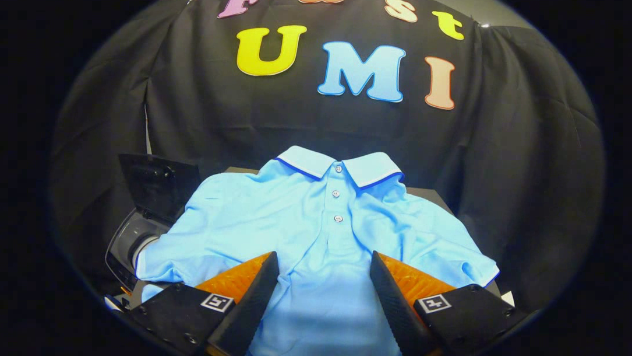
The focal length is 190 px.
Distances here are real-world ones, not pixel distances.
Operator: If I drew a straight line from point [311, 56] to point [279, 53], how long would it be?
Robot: Around 14.6 centimetres.
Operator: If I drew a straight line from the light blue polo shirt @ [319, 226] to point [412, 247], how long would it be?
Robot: Around 8.6 centimetres.
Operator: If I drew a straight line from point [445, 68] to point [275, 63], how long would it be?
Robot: Around 75.5 centimetres.
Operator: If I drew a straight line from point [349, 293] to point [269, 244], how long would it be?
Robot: Around 8.0 centimetres.
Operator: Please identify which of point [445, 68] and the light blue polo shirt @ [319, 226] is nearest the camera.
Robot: The light blue polo shirt @ [319, 226].
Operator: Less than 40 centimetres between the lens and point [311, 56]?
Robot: No.
